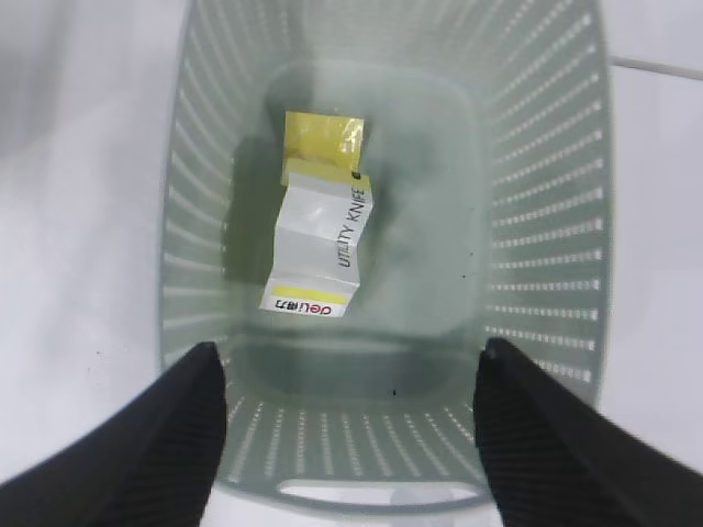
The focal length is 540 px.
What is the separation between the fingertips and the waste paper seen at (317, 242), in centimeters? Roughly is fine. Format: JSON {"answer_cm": 11}
